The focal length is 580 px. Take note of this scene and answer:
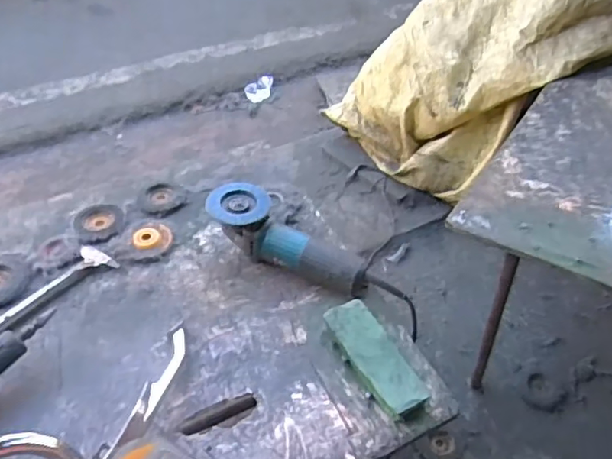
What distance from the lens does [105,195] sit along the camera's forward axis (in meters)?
1.04

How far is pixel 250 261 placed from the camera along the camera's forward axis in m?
0.93

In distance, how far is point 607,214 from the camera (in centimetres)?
93.3

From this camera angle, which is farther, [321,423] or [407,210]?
[407,210]

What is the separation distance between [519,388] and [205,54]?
176.0 cm

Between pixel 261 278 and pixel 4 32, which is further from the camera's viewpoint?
pixel 4 32

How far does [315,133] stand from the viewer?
6.425 feet

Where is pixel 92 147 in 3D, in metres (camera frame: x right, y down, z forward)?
(-0.709, -0.273, 1.994)

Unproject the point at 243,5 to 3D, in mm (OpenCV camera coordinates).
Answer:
(-267, -987, 2583)

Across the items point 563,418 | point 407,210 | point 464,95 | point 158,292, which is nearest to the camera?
point 158,292

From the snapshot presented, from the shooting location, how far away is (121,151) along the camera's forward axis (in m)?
1.98

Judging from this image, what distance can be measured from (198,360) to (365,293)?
0.26 m

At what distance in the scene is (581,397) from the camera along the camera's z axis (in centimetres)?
115.3

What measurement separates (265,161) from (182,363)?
449 millimetres

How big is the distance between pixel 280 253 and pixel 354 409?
266mm

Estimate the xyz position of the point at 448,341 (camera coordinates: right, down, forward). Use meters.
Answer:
(0.319, 0.250, 1.260)

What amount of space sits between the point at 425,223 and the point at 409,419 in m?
0.82

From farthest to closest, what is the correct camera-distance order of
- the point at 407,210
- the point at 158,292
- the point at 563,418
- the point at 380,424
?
the point at 407,210
the point at 563,418
the point at 158,292
the point at 380,424

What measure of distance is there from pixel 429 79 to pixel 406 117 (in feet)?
0.37

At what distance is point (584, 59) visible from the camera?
49.16 inches

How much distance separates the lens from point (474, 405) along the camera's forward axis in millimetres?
1146

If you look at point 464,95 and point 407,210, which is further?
point 407,210

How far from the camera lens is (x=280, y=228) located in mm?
911
